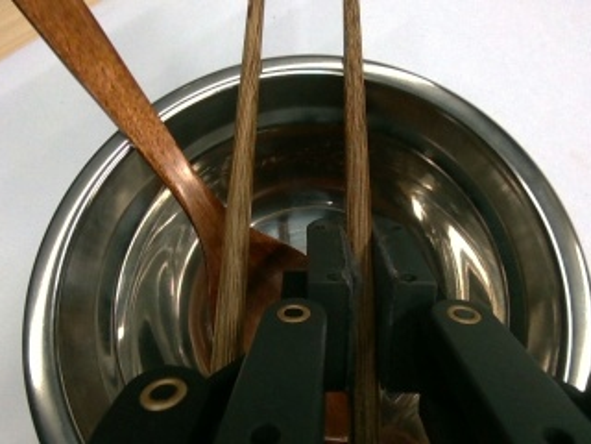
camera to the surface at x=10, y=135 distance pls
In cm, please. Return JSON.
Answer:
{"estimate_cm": 18.1}
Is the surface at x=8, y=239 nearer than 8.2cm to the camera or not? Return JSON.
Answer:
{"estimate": false}
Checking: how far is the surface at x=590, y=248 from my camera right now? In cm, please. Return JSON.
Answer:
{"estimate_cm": 14.6}
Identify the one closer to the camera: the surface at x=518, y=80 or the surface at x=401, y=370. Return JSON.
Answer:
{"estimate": "surface at x=401, y=370"}
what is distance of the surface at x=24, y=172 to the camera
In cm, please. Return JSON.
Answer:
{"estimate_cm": 17.4}
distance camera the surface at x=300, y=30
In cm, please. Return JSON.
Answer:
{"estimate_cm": 19.5}
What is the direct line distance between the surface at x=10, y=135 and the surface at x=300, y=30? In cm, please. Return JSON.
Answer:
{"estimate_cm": 13.9}
